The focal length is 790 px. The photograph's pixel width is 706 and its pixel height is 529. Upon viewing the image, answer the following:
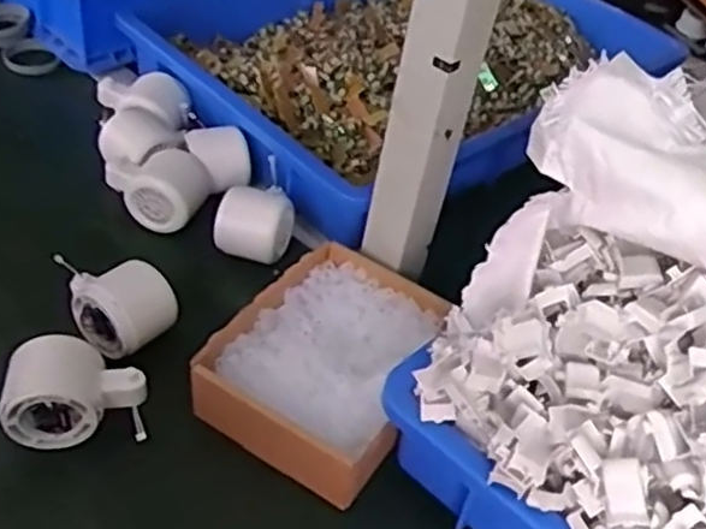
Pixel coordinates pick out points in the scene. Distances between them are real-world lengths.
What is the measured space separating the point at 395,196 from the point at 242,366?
16.5 cm

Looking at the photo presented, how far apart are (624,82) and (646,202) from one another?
0.09 meters

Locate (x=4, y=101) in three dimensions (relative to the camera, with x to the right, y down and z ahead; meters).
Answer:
(-0.337, -0.158, 0.786)

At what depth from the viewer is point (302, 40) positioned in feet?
2.92

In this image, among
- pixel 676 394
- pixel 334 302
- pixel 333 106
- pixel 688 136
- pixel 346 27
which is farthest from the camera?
pixel 346 27

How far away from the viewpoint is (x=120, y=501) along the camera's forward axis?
1.611ft

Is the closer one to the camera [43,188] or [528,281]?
[528,281]

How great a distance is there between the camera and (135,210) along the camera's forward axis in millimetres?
681

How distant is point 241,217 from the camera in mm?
644

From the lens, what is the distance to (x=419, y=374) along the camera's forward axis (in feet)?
1.56

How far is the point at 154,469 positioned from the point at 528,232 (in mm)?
280

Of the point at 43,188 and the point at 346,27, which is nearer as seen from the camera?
the point at 43,188

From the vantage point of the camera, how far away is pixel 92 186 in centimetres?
68.6

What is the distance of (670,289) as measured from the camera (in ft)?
1.53

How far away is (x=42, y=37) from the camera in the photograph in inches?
34.07

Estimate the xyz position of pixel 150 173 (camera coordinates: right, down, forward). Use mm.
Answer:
(-169, -76, 675)

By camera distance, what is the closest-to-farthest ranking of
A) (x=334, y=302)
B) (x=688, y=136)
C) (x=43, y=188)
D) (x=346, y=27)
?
1. (x=688, y=136)
2. (x=334, y=302)
3. (x=43, y=188)
4. (x=346, y=27)

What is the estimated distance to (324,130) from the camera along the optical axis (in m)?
0.79

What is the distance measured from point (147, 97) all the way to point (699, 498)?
22.29 inches

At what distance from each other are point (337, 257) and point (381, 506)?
19.4 cm

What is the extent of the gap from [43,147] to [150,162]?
12.2cm

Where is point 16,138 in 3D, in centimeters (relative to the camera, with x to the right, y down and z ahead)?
(-30.5, -11.4, 73.7)

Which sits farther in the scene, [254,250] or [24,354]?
[254,250]
